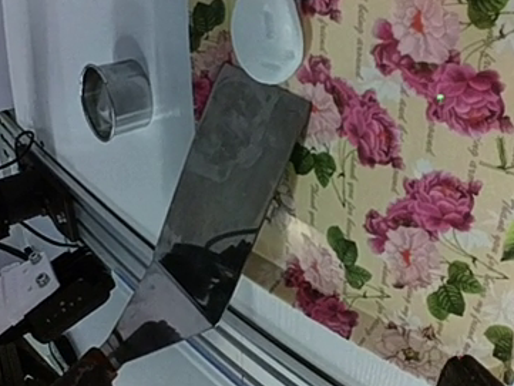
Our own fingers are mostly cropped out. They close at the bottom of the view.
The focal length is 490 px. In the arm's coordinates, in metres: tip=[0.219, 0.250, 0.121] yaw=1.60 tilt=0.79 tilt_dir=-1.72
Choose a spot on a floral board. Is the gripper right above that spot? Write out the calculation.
Floral board: at (449, 76)
Where the gripper would land: (507, 194)
Error right in the image ≈ -0.030 m
Error up in the image ≈ 0.042 m
Image right, in the arm's axes = (cos(yaw), sin(yaw)) = (cos(1.60), sin(1.60)) = (-0.029, 1.000)
Image up, in the arm's axes = (-sin(yaw), cos(yaw)) = (-1.000, -0.029)
Move = error right · image right + error up · image up = -0.030 · (-0.029, 1.000) + 0.042 · (-1.000, -0.029) = (-0.041, -0.031) m
Goal = tip + move = (0.219, 0.250) + (-0.041, -0.031) = (0.178, 0.219) m
Length of the move = √((-0.041)² + (-0.031)²) = 0.051 m
Lined up (within 0.02 m)? 0.051 ≥ 0.02, so no
